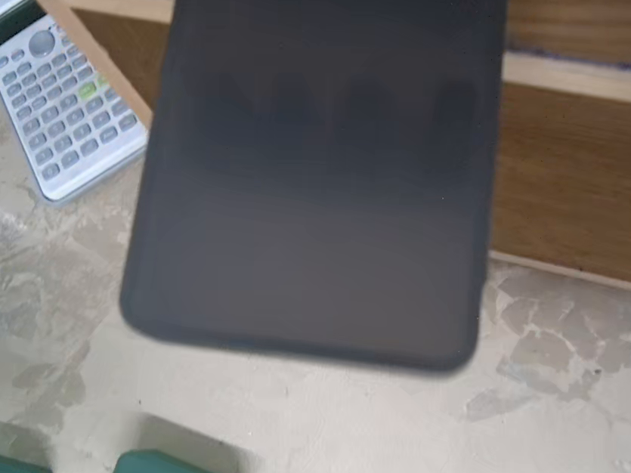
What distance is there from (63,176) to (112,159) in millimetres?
32

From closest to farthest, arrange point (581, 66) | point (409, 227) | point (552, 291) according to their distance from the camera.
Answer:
1. point (409, 227)
2. point (581, 66)
3. point (552, 291)

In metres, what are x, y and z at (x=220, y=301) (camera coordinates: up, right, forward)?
(-0.012, -0.018, 0.094)

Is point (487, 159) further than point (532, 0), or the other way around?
point (532, 0)

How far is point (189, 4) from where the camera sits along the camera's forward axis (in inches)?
4.48

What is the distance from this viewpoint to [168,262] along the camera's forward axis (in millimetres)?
97

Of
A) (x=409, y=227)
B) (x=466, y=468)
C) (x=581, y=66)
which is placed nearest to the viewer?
(x=409, y=227)

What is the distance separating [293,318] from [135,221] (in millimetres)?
37

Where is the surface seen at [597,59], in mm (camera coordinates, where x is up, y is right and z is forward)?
(39, 68, 129)

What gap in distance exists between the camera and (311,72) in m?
0.106

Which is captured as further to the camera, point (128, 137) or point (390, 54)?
point (128, 137)

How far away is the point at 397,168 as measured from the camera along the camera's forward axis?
3.86 inches

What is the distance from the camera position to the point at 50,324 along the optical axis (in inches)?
12.56

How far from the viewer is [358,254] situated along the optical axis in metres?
0.094

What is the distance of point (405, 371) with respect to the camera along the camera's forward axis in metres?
0.089

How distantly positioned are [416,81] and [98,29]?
129 millimetres

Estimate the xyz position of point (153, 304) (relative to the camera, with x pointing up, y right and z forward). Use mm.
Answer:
(-12, -30, 95)

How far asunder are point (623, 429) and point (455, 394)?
8.6 cm

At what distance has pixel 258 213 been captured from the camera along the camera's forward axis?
0.098 m

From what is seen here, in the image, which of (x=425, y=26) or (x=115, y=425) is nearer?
(x=425, y=26)

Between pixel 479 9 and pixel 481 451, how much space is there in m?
0.220

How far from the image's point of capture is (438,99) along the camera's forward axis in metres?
0.102
